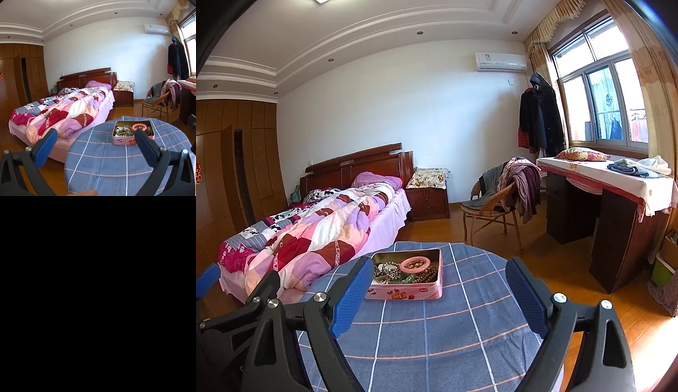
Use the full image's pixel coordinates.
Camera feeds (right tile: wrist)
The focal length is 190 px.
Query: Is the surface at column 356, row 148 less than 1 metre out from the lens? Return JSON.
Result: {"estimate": false}
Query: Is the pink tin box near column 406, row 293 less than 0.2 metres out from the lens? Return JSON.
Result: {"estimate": false}
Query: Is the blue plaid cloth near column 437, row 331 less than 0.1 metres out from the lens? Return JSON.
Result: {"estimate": false}
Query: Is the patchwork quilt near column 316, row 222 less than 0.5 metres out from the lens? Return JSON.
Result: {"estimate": false}
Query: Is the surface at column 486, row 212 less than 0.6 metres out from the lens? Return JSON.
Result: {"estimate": false}
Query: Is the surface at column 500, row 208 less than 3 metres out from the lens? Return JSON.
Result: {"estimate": true}
